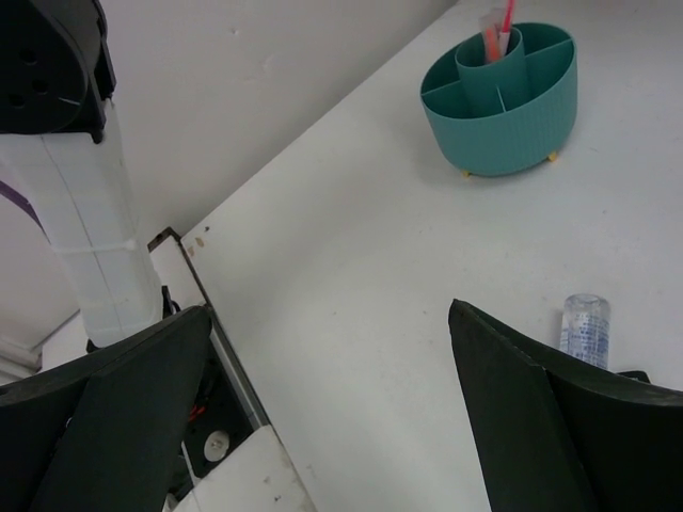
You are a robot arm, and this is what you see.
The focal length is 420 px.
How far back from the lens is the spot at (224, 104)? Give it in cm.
63.9 cm.

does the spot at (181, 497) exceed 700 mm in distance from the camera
No.

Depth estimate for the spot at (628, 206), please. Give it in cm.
37.3 cm.

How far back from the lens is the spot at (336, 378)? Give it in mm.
405 mm.

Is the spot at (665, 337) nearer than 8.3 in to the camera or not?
No.

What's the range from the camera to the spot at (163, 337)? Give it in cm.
11.2 cm.

